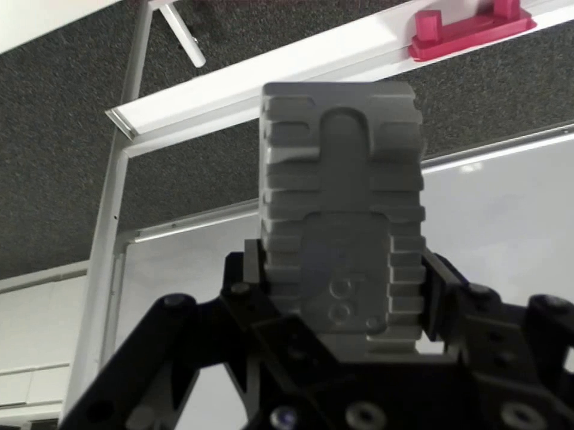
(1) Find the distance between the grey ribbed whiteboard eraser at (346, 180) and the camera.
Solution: 14.1 centimeters
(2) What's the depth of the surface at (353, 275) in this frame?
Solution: 14.2 centimeters
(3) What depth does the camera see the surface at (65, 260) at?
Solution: 254.1 centimeters
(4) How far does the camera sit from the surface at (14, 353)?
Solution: 241.6 centimeters
